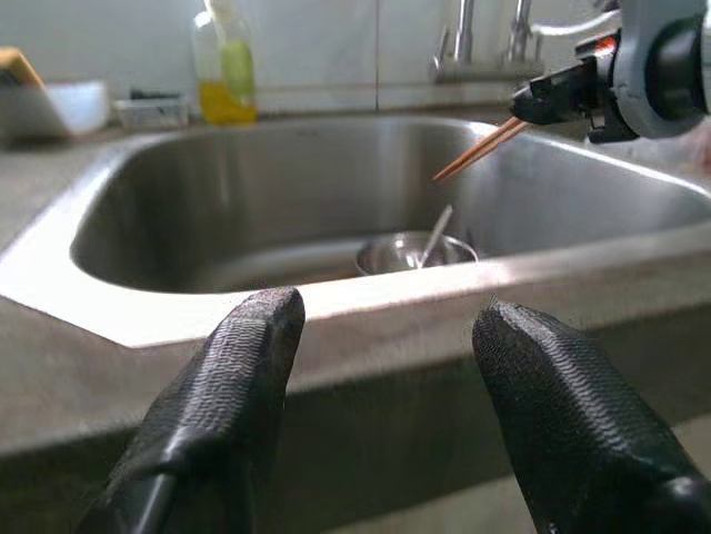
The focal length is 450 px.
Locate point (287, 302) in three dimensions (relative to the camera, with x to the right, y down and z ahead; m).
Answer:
(-0.015, 0.007, 0.093)

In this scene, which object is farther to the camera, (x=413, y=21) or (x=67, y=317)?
(x=413, y=21)

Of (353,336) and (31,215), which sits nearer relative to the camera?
(353,336)

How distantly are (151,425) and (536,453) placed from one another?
5.9 cm

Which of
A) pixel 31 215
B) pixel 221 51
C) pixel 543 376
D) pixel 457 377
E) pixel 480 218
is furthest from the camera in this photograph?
pixel 480 218

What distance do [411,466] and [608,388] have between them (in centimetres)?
11.0

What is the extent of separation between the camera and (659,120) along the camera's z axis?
22.9 cm

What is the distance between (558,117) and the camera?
263mm

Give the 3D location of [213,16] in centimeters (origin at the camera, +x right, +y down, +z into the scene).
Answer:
(-17.2, -29.6, 53.4)

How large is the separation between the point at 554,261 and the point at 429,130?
0.464 m

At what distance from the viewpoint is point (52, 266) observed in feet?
0.696

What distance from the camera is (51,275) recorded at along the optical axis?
20.5 centimetres

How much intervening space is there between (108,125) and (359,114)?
1.077 ft

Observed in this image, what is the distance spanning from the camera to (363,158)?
0.652 metres

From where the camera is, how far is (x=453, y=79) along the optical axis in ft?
1.978

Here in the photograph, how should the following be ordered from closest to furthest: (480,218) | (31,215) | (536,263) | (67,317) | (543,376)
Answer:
(543,376), (67,317), (536,263), (31,215), (480,218)

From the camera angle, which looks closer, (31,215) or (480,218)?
(31,215)

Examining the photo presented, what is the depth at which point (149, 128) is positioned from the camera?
54.0 centimetres

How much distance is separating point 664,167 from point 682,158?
2.8 centimetres

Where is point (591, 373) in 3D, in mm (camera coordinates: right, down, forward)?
(35, 16, 69)

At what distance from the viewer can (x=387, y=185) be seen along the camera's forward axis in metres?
0.668

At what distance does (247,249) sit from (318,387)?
0.521 m

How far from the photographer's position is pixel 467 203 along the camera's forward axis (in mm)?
629
